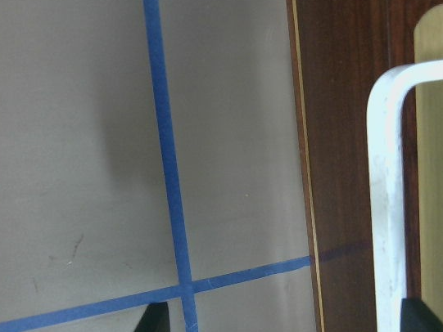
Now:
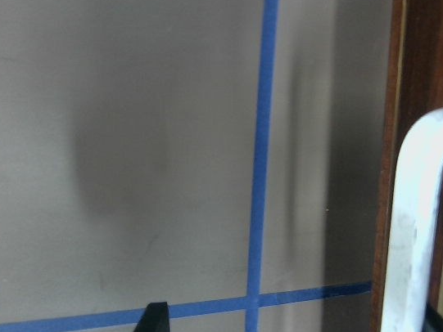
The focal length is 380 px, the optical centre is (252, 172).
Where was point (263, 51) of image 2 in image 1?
[152, 57]
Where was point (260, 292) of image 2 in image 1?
[193, 279]
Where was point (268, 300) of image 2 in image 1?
[203, 286]
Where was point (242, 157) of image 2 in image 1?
[151, 157]
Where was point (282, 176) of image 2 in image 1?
[194, 170]
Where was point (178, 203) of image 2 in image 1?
[96, 207]
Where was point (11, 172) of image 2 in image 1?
out of view
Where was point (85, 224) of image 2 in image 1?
[11, 236]
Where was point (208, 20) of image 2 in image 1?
[92, 37]
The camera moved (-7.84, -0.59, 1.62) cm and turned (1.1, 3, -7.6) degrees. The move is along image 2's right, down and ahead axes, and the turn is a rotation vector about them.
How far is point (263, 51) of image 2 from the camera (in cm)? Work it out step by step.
Match in image 1: (152, 57)
Lens distortion: small
With the camera's turn undone = (152, 57) rotated by (-1.1, -3, 7.6) degrees = (147, 50)
Disparity in x = 147 - 263 = -116 px
Pixels from centre = 147 - 252 = -105 px
Depth = (focal length * move right - pixels from centre * move ahead) / disparity = (380 * (-7.84) - (-105) * 1.62) / (-116) = (-2979.2 - (-170.1)) / (-116) = -2809.1 / (-116) = 24.2 cm
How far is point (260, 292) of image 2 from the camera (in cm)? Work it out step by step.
Match in image 1: (193, 279)
Lens distortion: small
With the camera's turn undone = (193, 279) rotated by (-1.1, -3, 7.6) degrees = (158, 278)
Disparity in x = 158 - 260 = -102 px
Pixels from centre = 158 - 252 = -94 px
Depth = (focal length * move right - pixels from centre * move ahead) / disparity = (380 * (-7.84) - (-94) * 1.62) / (-102) = (-2979.2 - (-152.28)) / (-102) = -2826.92 / (-102) = 27.7 cm
